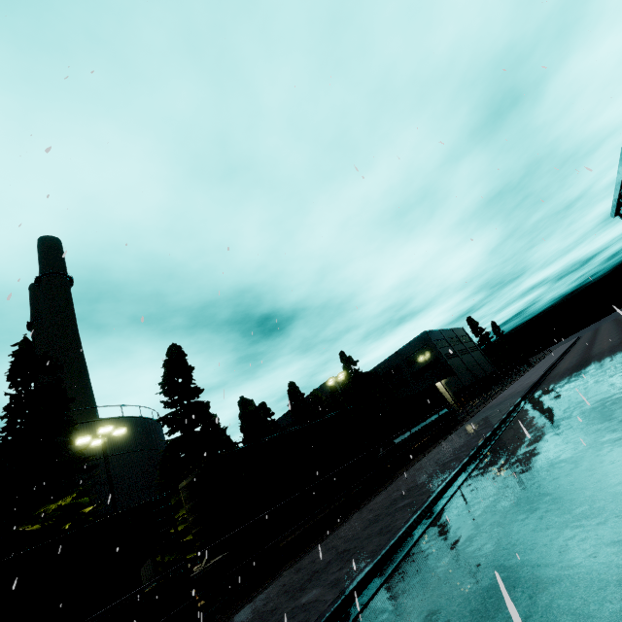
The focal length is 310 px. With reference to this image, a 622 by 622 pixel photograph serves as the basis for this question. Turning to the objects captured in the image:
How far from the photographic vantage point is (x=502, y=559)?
5531 mm

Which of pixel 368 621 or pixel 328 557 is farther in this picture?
pixel 328 557

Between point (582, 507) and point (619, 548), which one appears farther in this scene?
point (582, 507)

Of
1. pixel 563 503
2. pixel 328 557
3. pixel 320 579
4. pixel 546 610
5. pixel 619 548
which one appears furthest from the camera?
pixel 328 557

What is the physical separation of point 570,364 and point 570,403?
19.7 m

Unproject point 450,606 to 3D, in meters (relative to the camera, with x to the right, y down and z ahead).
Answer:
(2.26, 4.80, 5.05)

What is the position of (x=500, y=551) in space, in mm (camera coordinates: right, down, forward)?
(3535, 4499, 5816)

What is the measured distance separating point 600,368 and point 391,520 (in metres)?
17.5

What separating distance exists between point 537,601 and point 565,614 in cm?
49

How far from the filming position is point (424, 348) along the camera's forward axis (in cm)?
6300

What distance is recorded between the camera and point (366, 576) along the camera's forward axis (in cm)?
731

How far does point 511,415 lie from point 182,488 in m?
19.3

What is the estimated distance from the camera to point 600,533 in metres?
4.83

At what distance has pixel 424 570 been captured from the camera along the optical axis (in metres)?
6.64

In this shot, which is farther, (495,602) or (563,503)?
(563,503)

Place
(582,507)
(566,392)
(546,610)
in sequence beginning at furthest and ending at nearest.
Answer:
1. (566,392)
2. (582,507)
3. (546,610)

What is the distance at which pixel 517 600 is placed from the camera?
4406mm

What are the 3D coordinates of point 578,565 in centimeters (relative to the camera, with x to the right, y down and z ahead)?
(381, 361, 442)

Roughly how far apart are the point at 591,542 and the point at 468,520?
12.0 feet

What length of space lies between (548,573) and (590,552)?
676mm

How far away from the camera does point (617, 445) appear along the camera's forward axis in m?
7.46

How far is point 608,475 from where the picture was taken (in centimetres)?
634

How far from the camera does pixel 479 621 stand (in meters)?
4.40
